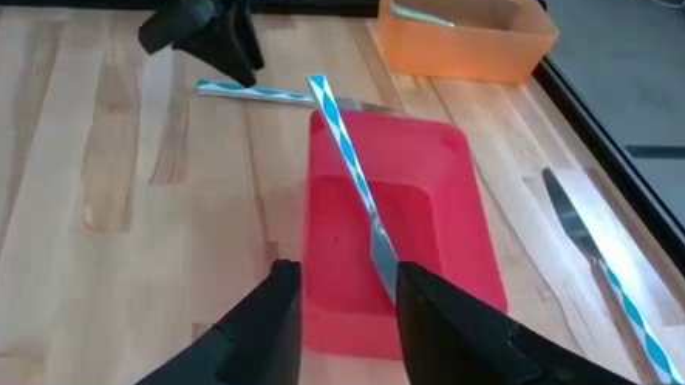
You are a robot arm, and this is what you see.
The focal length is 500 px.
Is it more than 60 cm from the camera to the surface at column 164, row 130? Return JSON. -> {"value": false}
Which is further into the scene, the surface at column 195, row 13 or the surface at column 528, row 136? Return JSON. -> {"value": "surface at column 528, row 136"}
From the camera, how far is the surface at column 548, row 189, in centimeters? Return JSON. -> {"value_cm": 48.1}
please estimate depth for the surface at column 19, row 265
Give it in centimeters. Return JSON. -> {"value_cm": 33.3}
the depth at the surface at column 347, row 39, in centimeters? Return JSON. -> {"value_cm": 60.5}
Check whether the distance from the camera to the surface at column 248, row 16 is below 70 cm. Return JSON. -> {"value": true}
